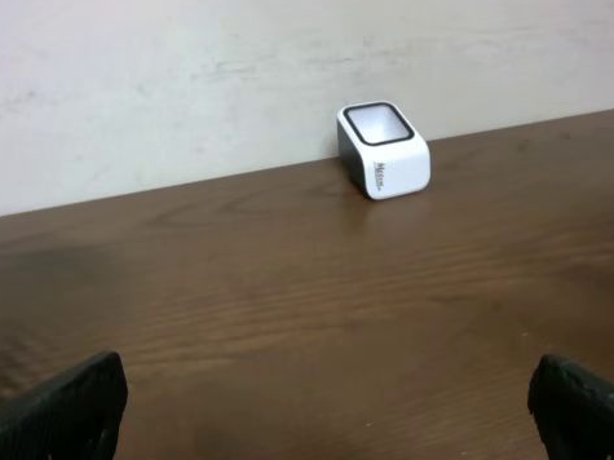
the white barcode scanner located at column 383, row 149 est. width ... 0.107 m
